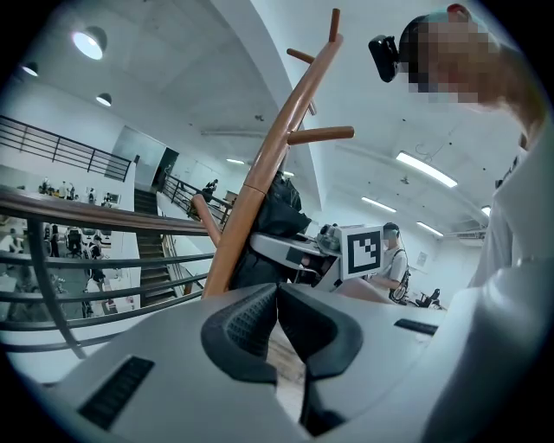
Camera distance of the surface at <329, 136>?
about 0.153 m
Which of these is closer to the viewer: the surface at <269, 277> or the surface at <375, 314>?
the surface at <375, 314>
At which pixel can you see any pole, and how far away, in metres?
<260, 182>, 0.161 m
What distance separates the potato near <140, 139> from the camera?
not in the image
